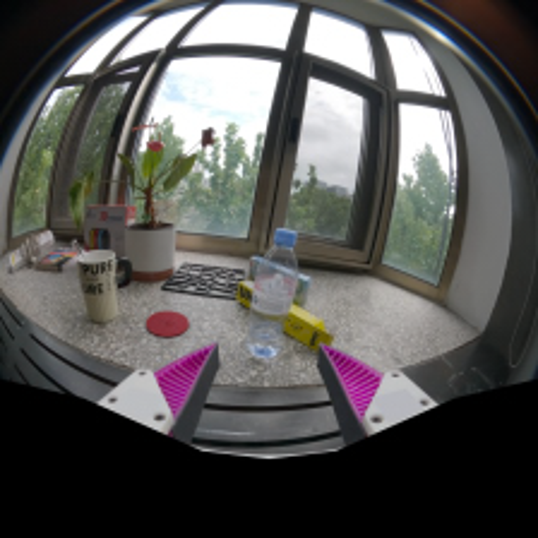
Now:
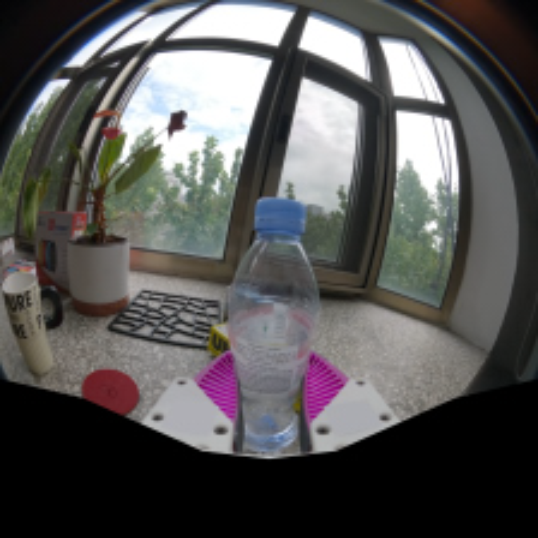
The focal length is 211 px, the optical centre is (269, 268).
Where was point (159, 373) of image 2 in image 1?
[202, 312]
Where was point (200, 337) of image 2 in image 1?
[231, 292]
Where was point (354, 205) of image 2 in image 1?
[360, 191]
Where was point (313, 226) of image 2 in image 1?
[323, 210]
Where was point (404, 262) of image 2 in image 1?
[406, 243]
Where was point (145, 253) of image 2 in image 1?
[181, 235]
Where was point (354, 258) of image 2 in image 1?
[360, 238]
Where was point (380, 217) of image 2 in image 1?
[383, 202]
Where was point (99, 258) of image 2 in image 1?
[155, 238]
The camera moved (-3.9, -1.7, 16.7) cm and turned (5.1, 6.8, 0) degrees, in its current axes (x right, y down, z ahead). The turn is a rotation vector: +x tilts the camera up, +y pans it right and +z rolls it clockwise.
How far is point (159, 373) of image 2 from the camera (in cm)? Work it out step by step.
In image 1: (202, 312)
Lens distortion: too large to triangulate
Depth ~ 25.0 cm
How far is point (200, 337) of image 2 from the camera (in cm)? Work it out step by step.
In image 1: (231, 292)
Lens distortion: too large to triangulate
Depth ~ 37.6 cm
